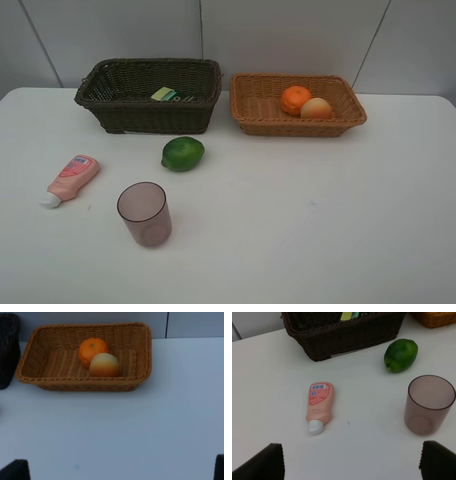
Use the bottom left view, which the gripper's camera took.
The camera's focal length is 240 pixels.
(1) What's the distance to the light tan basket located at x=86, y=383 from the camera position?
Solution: Around 19.6 inches
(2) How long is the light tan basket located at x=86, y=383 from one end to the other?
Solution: Around 11.7 inches
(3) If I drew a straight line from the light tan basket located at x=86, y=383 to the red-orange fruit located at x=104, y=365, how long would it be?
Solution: Around 2.1 inches
